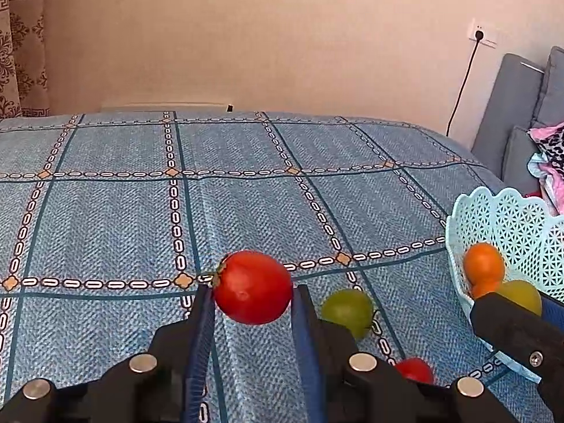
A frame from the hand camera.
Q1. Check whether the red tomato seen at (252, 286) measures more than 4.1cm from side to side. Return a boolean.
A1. false

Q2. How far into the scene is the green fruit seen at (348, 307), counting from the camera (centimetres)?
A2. 21.1cm

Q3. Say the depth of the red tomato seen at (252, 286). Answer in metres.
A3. 0.113m

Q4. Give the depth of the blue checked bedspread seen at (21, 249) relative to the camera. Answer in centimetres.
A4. 23.0cm

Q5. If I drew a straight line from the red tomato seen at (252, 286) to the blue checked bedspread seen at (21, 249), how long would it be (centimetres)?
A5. 21.0cm

